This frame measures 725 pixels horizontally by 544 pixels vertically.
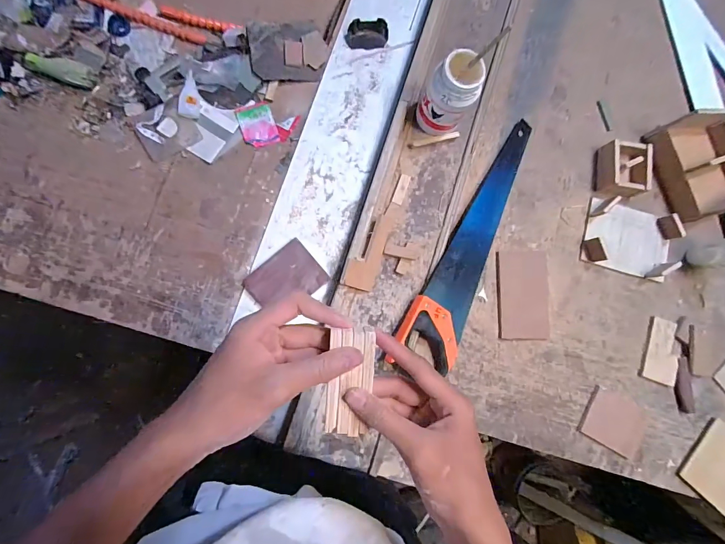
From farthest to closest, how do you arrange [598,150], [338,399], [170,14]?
1. [598,150]
2. [170,14]
3. [338,399]

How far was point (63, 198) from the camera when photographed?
576 millimetres

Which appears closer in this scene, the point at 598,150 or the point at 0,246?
the point at 0,246

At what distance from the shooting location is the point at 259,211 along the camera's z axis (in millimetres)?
608

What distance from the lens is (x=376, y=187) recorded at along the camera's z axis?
1.959 ft

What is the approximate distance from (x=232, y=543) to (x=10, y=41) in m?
0.761

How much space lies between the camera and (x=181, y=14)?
0.612 metres

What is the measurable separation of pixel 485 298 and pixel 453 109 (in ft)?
1.049

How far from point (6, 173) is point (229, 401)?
2.004 feet

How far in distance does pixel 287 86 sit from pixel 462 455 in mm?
625

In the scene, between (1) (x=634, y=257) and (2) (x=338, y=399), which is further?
(1) (x=634, y=257)

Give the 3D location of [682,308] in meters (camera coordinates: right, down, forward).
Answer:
(0.602, 0.069, 0.672)

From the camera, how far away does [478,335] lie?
2.064 feet

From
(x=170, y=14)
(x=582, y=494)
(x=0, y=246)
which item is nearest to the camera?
(x=0, y=246)

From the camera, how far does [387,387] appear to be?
30.8cm

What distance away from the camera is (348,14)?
658mm

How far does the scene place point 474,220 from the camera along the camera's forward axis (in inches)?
24.97

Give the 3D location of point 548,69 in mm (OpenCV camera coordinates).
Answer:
(361, -394, 693)

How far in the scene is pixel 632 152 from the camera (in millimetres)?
676

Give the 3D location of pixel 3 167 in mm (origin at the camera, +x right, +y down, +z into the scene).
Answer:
(-563, -165, 561)

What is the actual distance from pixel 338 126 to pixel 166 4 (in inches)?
13.92

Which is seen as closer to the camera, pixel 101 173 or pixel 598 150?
pixel 101 173

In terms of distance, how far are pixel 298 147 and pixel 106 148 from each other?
311mm
